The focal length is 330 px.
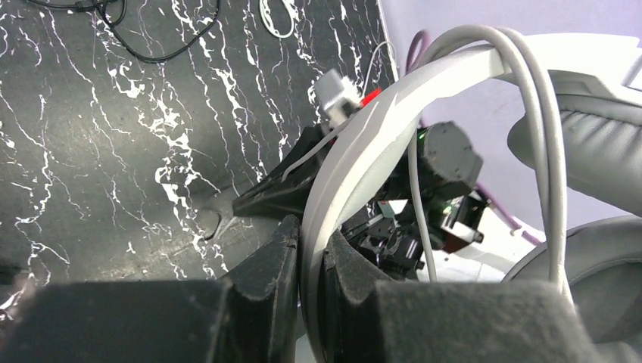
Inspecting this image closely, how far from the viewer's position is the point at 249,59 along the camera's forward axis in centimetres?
50.9

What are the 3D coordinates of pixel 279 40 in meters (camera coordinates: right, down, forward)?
(-0.059, -0.240, 0.543)

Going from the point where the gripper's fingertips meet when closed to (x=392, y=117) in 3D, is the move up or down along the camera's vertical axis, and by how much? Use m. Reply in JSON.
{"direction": "up", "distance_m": 0.038}

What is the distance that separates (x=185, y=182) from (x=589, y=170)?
433 mm

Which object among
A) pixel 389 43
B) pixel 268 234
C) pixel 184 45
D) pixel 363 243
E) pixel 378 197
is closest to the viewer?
pixel 378 197

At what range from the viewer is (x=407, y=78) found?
4.05 inches

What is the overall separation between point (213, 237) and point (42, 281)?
193 mm

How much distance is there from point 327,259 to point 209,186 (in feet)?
1.325

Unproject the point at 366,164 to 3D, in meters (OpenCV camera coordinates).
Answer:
(0.016, -0.006, 0.100)

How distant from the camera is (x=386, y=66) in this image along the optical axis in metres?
0.713

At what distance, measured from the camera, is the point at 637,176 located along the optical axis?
0.095m

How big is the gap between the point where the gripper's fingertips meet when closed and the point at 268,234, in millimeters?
387

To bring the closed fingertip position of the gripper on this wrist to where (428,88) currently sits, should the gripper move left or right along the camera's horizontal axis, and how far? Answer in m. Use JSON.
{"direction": "right", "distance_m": 0.036}

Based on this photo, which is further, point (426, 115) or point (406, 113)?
point (426, 115)

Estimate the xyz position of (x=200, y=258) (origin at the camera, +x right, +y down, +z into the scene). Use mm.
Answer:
(-160, 103, 456)

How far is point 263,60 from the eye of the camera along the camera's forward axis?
523 millimetres

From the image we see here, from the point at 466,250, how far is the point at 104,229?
0.425m

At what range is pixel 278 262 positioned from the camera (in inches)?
3.57

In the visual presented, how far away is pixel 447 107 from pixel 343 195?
69.9cm

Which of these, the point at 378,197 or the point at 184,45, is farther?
the point at 184,45

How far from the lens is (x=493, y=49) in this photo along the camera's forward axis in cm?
9.6

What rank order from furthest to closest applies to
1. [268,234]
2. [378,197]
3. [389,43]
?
[389,43] > [268,234] > [378,197]

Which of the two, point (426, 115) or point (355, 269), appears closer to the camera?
point (355, 269)

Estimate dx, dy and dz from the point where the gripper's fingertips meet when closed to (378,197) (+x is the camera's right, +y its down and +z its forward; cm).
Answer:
(7.1, -0.4, 20.7)

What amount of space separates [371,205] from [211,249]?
0.342 meters

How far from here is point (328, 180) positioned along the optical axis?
103mm

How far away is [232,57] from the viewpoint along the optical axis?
1.610 feet
